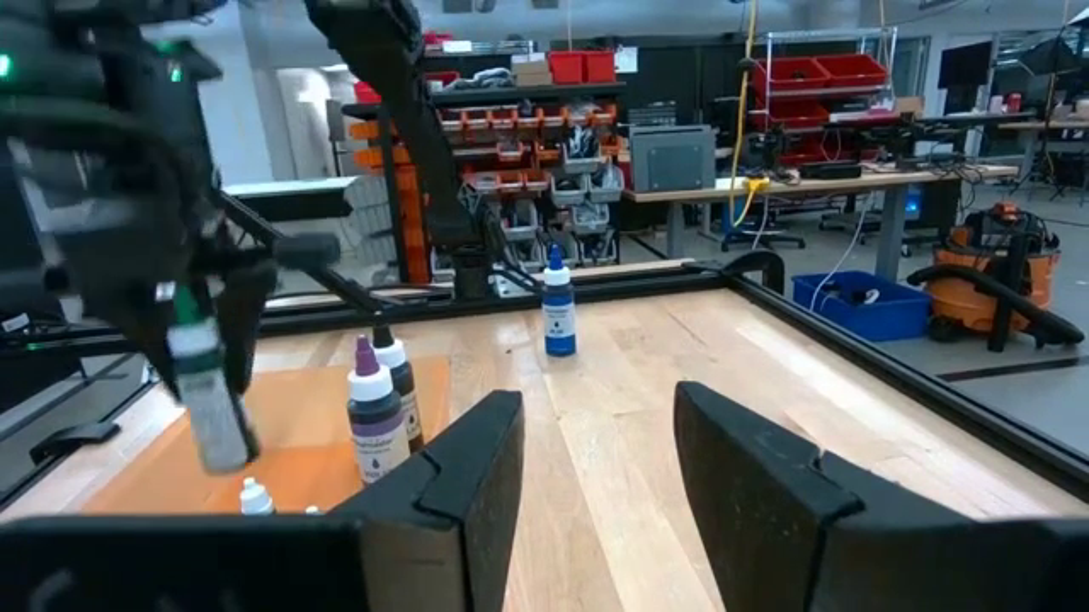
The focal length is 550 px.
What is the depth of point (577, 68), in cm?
209.6
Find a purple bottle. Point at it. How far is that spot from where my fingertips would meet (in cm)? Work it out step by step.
Where the fingertips would meet: at (602, 402), depth: about 10.9 cm
Purple bottle: at (376, 417), depth: about 36.1 cm
Ahead = object depth - fingertip depth = 36.1 - 10.9 = 25.2 cm
Right of the fingertips: about -12.4 cm
Down from the fingertips: about 5.3 cm
Total distance = sqrt(ahead^2 + right^2 + down^2) = sqrt(25.2^2 + (-12.4)^2 + 5.3^2) = 28.6 cm
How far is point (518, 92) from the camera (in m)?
2.074
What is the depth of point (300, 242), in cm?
33.2
